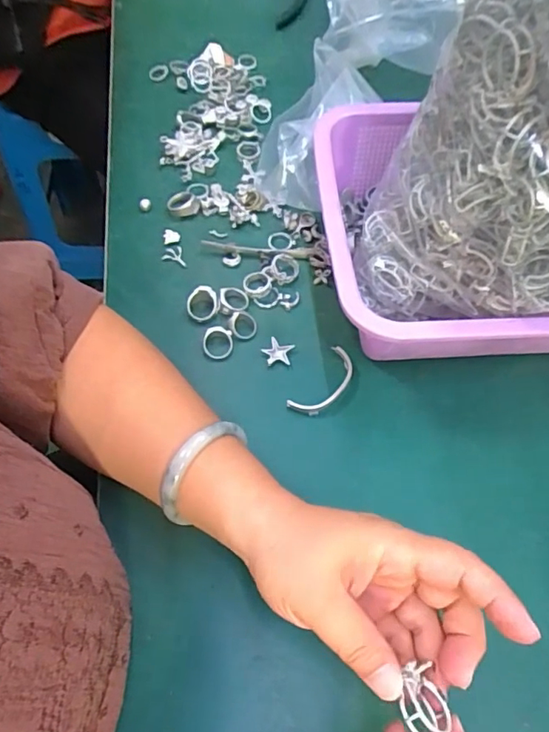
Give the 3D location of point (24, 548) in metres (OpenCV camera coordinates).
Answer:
(-0.107, 0.079, 0.208)

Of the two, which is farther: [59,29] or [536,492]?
[59,29]

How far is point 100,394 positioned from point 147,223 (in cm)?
21.6

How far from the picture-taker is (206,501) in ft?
0.878

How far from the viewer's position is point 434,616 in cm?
24.2

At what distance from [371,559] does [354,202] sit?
322 mm

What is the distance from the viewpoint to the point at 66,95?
2.865ft

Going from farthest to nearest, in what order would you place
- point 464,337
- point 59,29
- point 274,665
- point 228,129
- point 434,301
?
point 59,29 → point 228,129 → point 434,301 → point 464,337 → point 274,665

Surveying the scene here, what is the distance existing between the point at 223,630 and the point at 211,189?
1.209 ft

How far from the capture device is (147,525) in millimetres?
327

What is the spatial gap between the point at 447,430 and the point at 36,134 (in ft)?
2.951

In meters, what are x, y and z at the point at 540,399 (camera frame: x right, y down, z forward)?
(0.203, 0.028, 0.392)

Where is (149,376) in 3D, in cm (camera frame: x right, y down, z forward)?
(-7.7, 0.8, 31.0)

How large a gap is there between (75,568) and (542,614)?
28.3 centimetres

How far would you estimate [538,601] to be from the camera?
0.313 metres

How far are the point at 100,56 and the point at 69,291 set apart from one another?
66.3 cm

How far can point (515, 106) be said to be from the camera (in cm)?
24.8

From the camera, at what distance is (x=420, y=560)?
0.224m

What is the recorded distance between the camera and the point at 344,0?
50.8 cm

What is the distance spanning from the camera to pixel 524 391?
395 mm

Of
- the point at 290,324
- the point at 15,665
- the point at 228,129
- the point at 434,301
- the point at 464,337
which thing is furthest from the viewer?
the point at 228,129

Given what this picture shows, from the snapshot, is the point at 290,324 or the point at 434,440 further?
the point at 290,324
